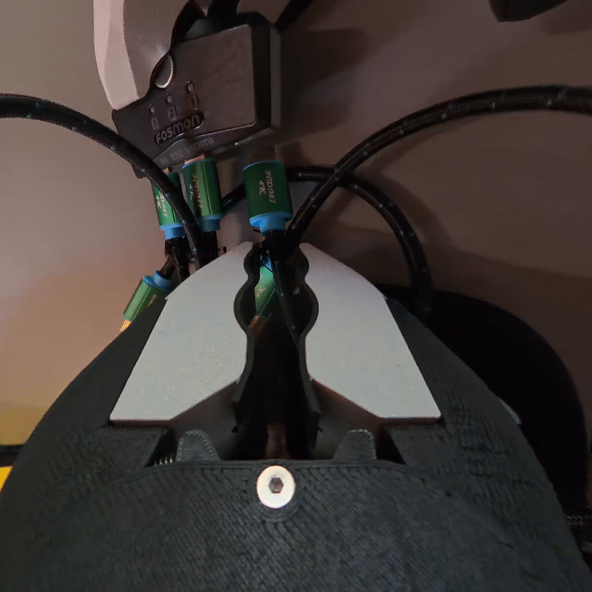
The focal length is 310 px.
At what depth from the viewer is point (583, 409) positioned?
122 millimetres

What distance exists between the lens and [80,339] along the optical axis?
0.702 ft

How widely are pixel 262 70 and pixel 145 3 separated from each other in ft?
0.15

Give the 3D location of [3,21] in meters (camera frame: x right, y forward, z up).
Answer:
(-0.238, 0.223, 0.223)

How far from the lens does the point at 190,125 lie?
0.415 ft

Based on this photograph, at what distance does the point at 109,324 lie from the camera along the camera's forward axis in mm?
204

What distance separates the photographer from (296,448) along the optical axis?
14.7 centimetres

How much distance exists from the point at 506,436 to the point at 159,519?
0.06 m

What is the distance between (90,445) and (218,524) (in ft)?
0.10

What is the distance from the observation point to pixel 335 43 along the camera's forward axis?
0.455ft

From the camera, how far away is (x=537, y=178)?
0.392ft

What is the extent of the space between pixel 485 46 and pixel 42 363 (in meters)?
0.32

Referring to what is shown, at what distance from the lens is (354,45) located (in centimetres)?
13.6

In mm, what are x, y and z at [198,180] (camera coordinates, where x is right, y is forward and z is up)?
(-46, 139, 54)

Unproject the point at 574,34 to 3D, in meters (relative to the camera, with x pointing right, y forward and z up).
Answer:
(0.099, 0.111, 0.094)

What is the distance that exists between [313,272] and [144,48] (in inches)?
4.34

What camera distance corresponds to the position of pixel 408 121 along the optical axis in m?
0.12
